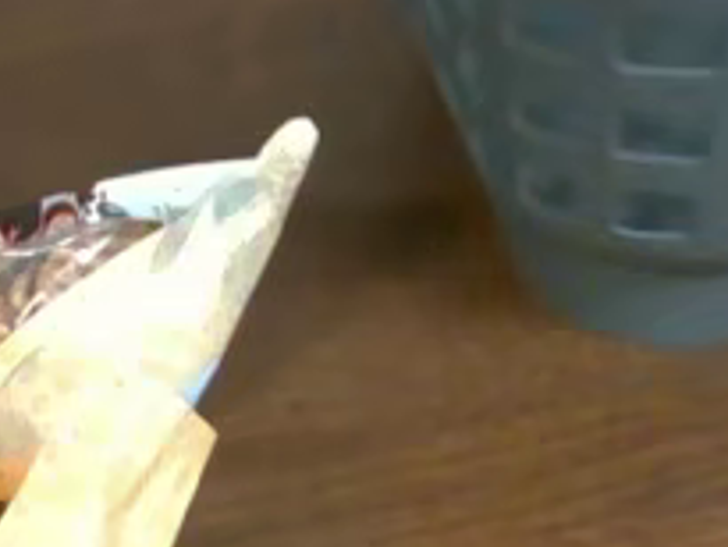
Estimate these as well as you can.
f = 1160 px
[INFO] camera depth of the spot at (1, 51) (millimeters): 470
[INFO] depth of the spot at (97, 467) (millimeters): 203
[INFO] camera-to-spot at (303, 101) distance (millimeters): 417
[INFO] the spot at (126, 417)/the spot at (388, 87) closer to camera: spot at (126, 417)
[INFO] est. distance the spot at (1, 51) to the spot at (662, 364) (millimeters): 301
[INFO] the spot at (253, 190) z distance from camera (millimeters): 269
